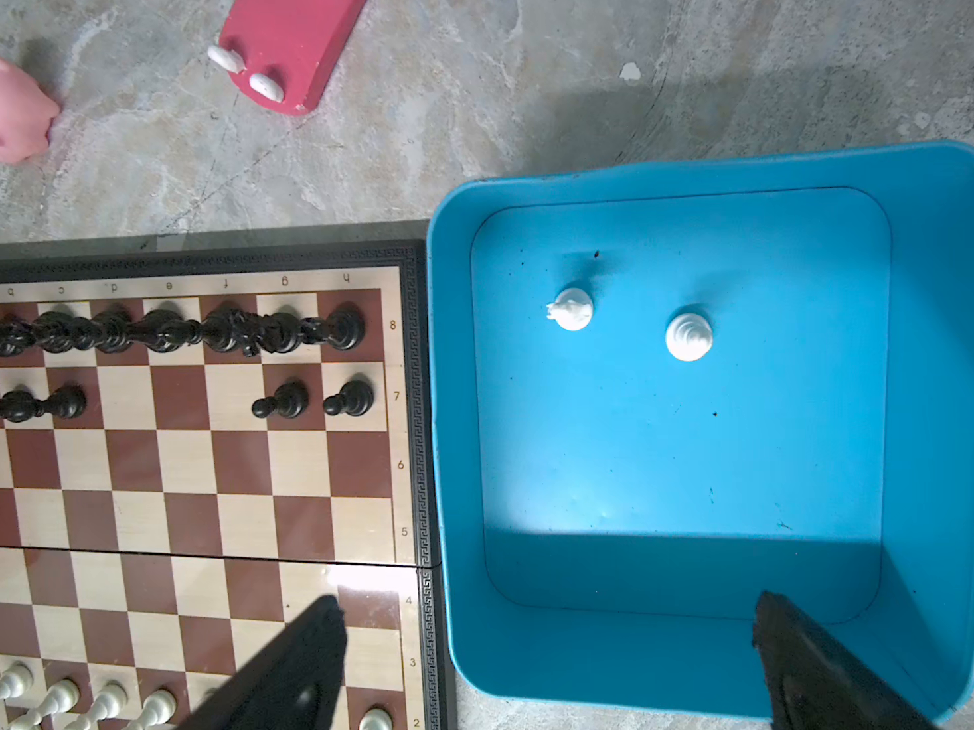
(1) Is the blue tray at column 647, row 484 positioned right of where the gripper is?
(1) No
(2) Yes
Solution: (2) Yes
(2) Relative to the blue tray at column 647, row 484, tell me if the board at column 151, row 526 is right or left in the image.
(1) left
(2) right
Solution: (1) left
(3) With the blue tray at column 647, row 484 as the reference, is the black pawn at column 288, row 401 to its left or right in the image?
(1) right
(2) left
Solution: (2) left
